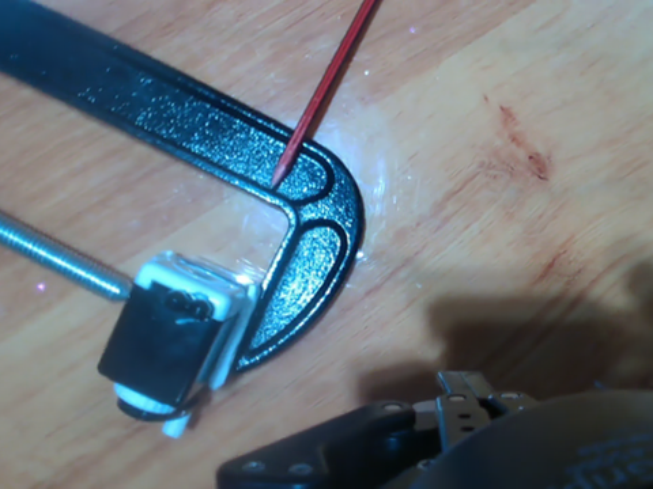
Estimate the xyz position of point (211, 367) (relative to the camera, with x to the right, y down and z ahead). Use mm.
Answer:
(-58, 62, 315)

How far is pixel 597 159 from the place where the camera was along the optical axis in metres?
0.358

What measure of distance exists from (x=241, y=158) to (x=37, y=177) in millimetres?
124

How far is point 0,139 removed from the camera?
37.6cm

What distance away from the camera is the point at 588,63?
35.7cm

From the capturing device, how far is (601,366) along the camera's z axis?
35.9cm

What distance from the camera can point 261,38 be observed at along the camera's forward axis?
36.7cm

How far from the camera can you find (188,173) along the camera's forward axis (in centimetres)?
37.1

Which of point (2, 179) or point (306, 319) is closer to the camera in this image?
point (306, 319)

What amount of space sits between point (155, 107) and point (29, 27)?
0.085m

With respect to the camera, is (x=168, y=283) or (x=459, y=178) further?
(x=459, y=178)

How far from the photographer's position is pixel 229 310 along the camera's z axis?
29.5cm

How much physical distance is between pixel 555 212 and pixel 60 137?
0.297 m

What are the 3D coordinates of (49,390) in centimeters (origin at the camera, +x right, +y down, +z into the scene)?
(-16.5, 8.7, 37.6)

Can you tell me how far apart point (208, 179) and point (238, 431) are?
0.151 m

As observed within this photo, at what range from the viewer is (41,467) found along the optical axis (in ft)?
1.235

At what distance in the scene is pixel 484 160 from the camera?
0.361 m

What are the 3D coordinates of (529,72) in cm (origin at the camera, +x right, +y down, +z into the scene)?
(12.0, -10.2, 35.9)

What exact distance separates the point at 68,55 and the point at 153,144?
7.1 centimetres

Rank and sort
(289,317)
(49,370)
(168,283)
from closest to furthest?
(168,283) < (289,317) < (49,370)

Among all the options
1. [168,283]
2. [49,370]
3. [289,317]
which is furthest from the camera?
[49,370]
